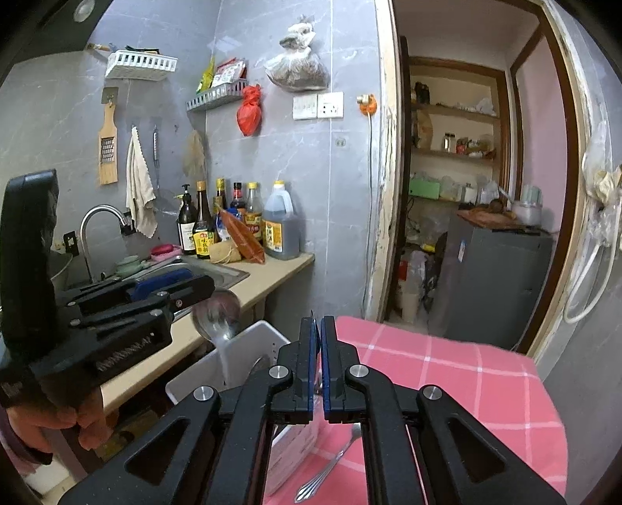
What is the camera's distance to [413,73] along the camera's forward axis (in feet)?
4.844

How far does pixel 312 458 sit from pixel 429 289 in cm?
163.0

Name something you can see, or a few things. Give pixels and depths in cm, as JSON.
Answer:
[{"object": "white tub", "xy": [247, 343], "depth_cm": 20.4}, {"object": "spoon", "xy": [216, 312], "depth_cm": 17.9}, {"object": "pink checked cloth", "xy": [446, 370], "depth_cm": 32.0}]

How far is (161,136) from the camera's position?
716mm

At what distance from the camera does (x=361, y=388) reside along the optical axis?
68 mm

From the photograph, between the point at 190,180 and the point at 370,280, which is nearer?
the point at 370,280

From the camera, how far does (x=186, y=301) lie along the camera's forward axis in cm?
14.6

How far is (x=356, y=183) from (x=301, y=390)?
704mm

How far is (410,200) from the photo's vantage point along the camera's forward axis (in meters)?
1.849

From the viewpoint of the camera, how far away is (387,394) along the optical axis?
0.199 ft

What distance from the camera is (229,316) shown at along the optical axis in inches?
7.29

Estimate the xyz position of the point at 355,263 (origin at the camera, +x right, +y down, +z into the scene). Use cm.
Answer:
(14.8, 3.5, 78.9)

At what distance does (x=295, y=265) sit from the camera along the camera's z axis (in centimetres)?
75.3

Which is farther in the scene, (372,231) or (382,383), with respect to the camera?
(372,231)

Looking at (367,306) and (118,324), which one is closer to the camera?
(118,324)

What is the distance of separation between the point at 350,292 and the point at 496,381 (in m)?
0.588

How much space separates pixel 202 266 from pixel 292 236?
0.314 m

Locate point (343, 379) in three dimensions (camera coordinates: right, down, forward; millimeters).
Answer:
(11, 43, 74)
